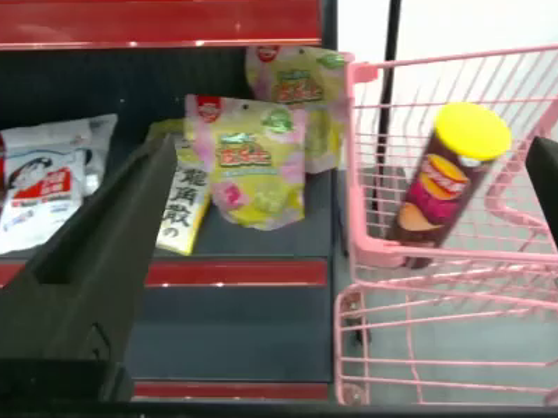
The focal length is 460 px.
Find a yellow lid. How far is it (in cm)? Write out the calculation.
Position in the image: (470, 126)
Edges: (435, 120), (510, 142)
Span in pixels = √((510 - 435)² + (142 - 120)²) = 78 px
True span ≈ 6.8 cm
Distance = focal length · true span / span in pixels = 460 · 6.8 / 78 = 40.1 cm
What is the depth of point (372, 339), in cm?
107.0
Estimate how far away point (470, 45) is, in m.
1.909
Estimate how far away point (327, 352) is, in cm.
97.0
